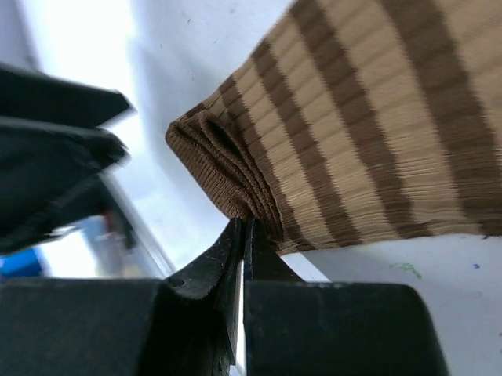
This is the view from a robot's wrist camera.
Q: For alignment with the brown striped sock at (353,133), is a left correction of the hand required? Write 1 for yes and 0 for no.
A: 0
